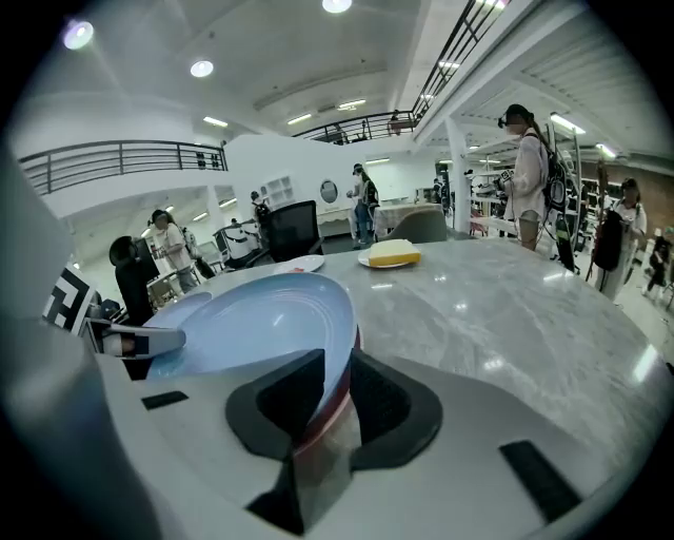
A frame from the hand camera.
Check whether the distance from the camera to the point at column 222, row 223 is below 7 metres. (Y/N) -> Y
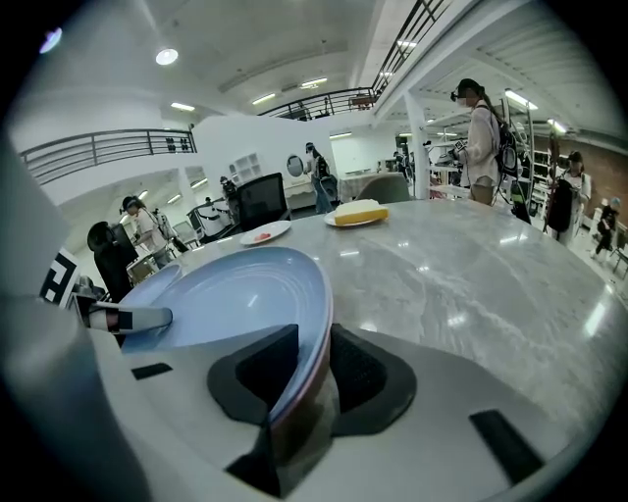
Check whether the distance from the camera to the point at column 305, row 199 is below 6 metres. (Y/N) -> Y
